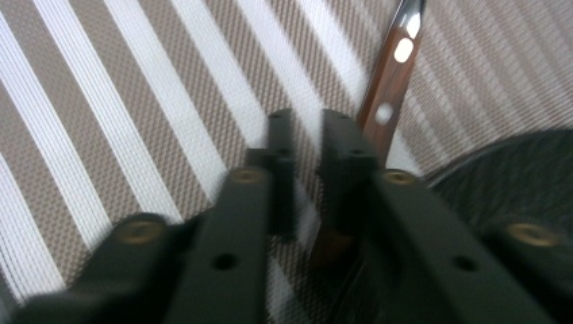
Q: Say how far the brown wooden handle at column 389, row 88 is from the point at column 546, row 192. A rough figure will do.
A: 63 mm
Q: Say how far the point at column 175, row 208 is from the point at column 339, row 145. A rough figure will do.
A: 61 mm
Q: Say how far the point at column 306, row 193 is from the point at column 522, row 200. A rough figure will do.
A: 73 mm
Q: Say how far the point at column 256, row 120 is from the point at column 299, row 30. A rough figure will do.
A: 40 mm
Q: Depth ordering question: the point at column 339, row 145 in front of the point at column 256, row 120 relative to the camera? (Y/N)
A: Y
